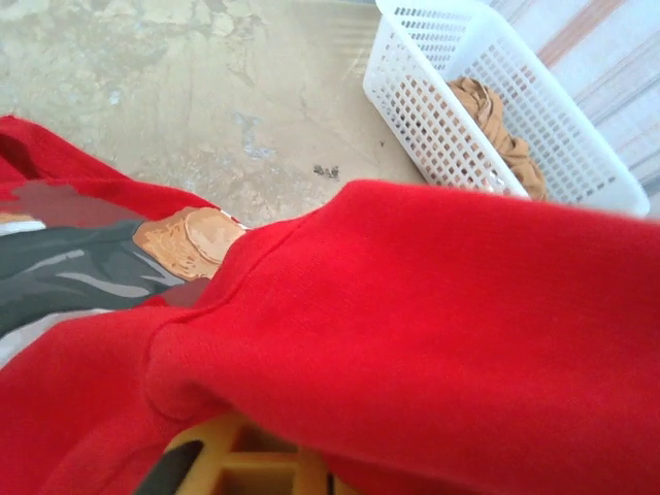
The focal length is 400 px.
> Checking: how far is the basket @ (433, 113) from point (327, 255)?
0.375 meters
> Which lies at the greater depth: point (74, 153) or point (489, 94)?
Point (489, 94)
> quick q: point (102, 91) farther from cam than the basket @ (433, 113)? Write 1 for yes and 0 for no.
0
> how about point (327, 255), is it farther than 0.04 meters from the camera
Write 1 for yes and 0 for no.
1
> I'd like the distance from the camera to point (596, 177).
0.520 meters
> How far is point (111, 291) from where the picture was taken?
0.220 meters
> Estimate the distance from the camera to point (187, 98).
0.366 meters
